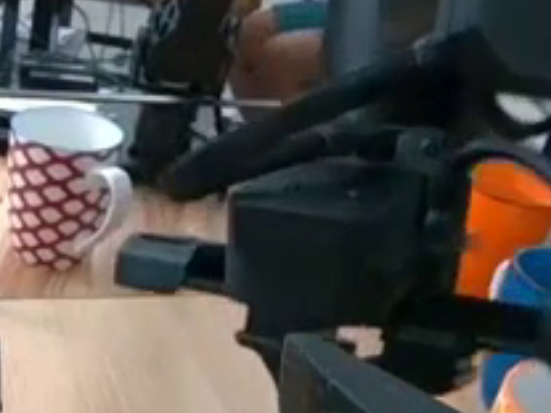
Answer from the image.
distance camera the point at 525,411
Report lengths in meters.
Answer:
Roughly 0.462 m from the viewpoint.
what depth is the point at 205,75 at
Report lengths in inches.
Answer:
The depth is 30.5 in.
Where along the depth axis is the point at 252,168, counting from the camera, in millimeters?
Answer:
It's 296 mm away.
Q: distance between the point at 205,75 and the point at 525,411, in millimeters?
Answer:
The distance is about 424 mm.
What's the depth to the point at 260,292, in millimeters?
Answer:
Maybe 274 mm.
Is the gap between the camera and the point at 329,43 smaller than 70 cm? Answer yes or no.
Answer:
Yes
